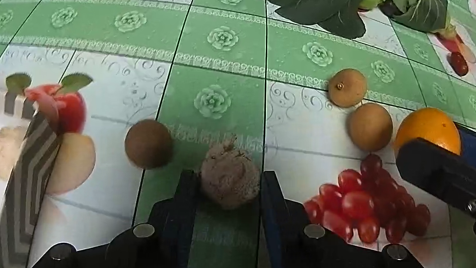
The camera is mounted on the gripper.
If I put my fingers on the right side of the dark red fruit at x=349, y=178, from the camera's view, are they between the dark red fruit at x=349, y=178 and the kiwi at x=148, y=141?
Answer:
No.
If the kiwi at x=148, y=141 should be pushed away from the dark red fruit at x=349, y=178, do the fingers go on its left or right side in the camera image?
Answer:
Right.
